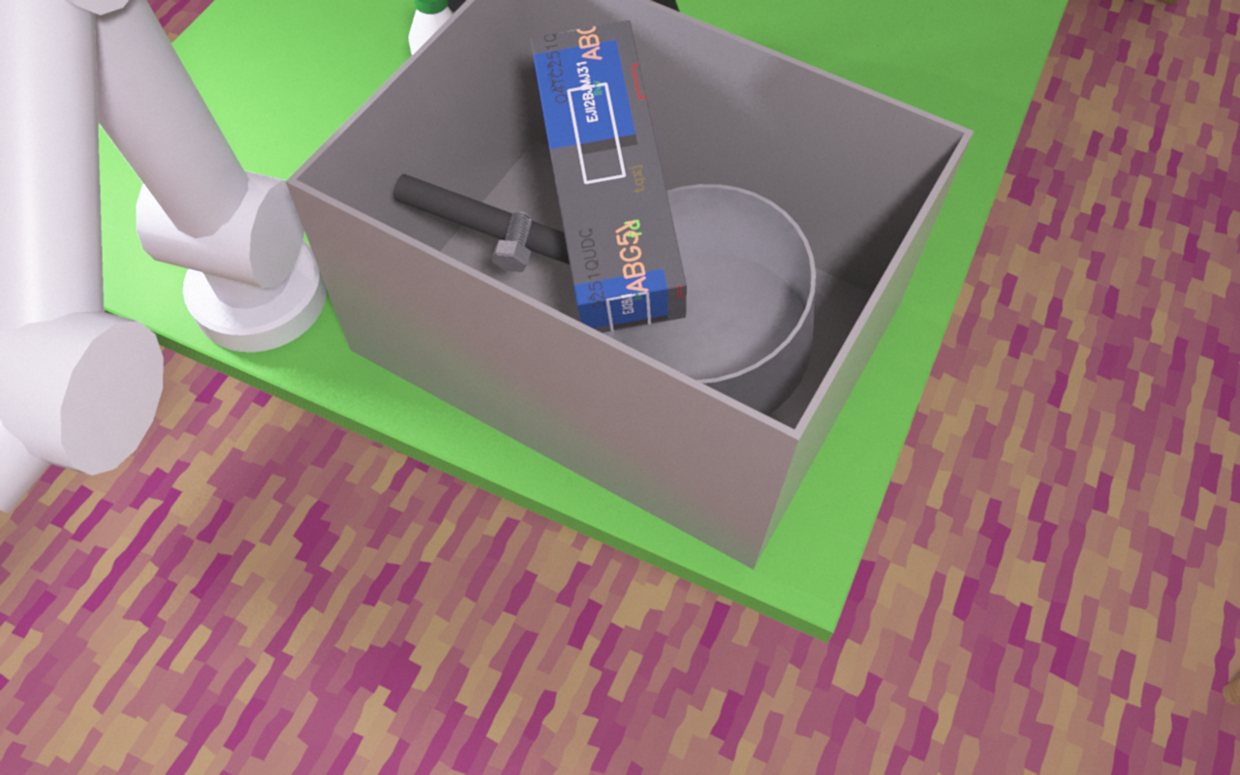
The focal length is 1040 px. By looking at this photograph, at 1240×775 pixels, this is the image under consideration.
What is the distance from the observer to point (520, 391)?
798 mm

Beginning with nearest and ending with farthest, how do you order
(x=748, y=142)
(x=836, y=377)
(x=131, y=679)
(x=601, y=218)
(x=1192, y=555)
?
(x=836, y=377) < (x=601, y=218) < (x=748, y=142) < (x=131, y=679) < (x=1192, y=555)

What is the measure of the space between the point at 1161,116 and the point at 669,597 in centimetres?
139.9

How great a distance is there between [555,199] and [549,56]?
0.836 ft

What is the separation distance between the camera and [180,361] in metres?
1.729

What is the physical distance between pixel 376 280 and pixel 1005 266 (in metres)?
1.388

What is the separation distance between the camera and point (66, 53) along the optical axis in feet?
1.853

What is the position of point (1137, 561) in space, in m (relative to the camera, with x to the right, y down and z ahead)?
(0.782, 0.263, 1.574)

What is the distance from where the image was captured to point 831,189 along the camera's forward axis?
88.4cm

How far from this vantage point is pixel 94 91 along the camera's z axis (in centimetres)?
59.0

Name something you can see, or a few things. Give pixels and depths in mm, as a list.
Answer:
- box [609,178]: 730 mm

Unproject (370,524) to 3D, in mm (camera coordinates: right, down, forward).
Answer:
(-380, 209, 1586)

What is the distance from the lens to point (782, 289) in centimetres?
85.2

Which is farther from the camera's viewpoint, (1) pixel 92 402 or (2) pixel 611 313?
(2) pixel 611 313

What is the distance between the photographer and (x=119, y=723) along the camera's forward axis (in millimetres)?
1431

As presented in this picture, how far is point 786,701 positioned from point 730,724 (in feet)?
0.278

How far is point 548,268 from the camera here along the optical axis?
96.8 cm
